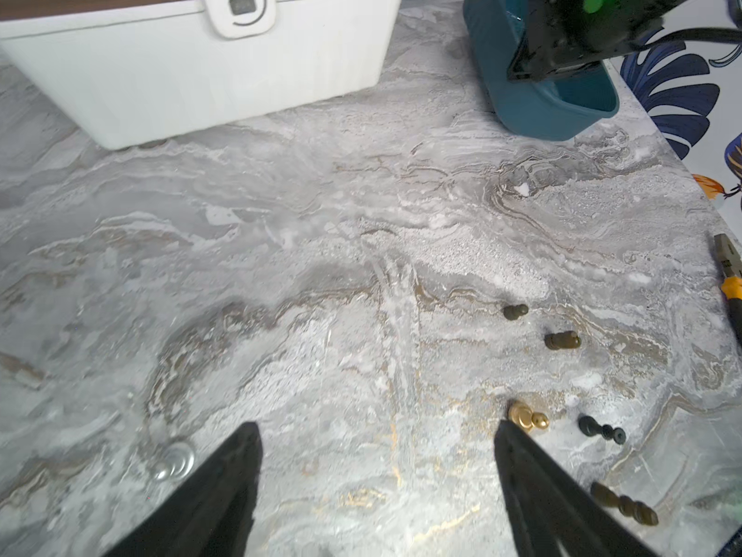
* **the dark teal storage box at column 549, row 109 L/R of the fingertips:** right
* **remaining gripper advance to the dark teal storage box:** 32.5cm
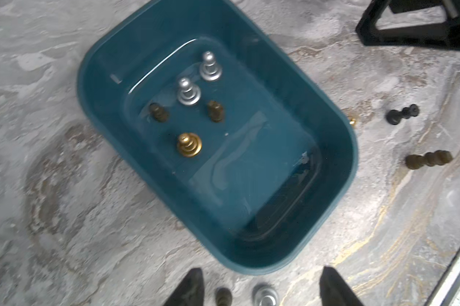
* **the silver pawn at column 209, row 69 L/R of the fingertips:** left
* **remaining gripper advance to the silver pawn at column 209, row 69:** 21.5cm
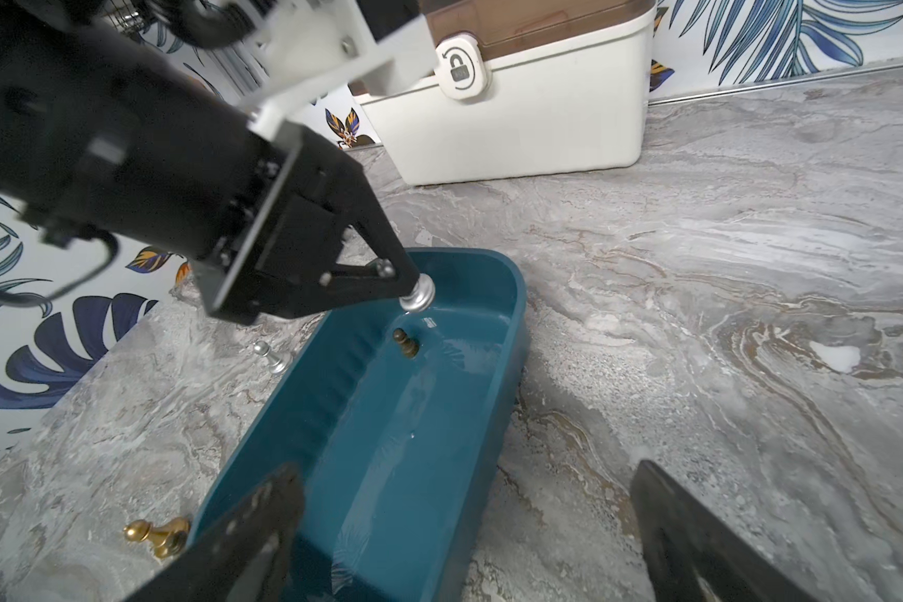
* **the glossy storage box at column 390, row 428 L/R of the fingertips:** left
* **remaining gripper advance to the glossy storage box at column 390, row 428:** 13.4cm
